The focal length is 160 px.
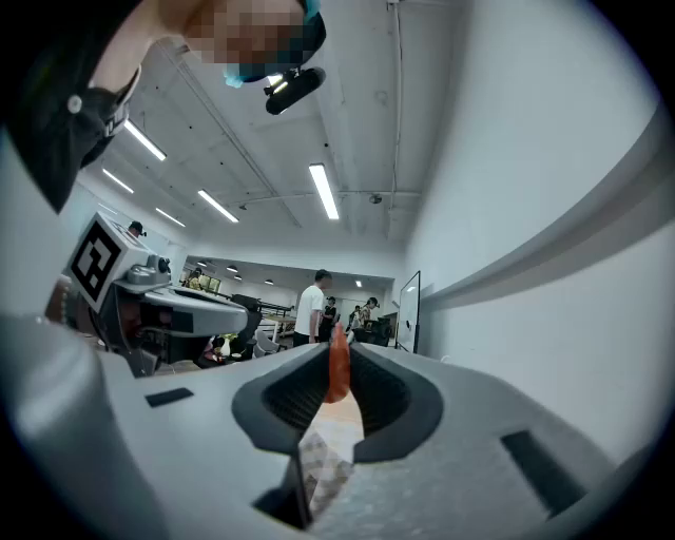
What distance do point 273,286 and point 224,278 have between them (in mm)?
3374

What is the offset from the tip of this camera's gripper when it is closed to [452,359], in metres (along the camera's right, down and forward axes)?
(1.072, 0.806, 1.028)

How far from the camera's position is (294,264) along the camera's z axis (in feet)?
14.46

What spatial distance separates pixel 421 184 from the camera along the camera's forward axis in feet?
6.81

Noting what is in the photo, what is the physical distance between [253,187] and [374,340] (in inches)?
167.03

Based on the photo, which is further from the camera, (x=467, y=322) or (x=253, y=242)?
(x=253, y=242)

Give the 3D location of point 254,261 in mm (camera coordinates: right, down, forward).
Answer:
(-2648, -148, 4776)

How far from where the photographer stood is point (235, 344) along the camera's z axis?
1.55 m

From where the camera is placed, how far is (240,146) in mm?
2140

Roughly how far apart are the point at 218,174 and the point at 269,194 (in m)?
1.42

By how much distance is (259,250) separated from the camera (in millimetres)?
4837

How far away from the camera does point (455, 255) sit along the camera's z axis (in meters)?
1.11

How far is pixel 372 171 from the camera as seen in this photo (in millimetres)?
2326

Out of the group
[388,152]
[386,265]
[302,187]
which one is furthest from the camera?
[386,265]

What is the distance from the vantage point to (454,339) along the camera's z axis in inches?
47.29

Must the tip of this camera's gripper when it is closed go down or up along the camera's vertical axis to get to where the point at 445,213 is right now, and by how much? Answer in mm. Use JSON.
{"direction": "up", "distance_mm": 558}

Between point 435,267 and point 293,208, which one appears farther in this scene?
point 293,208

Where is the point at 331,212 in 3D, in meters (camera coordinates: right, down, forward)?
(-0.092, -0.956, 2.762)

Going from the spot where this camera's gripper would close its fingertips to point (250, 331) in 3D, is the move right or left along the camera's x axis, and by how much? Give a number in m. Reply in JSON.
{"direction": "left", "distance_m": 1.038}

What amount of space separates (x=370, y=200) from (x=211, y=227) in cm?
709.6

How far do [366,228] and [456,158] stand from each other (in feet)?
9.89

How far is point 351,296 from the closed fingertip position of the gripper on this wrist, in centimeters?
662.4

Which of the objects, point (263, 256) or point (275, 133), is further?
point (263, 256)

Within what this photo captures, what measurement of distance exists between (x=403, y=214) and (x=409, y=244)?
23.93 inches

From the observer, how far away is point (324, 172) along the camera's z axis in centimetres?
191.1

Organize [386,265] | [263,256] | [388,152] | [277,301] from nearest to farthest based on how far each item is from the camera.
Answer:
[388,152]
[386,265]
[263,256]
[277,301]

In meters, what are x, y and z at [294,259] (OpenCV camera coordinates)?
(-1.203, -0.162, 4.444)
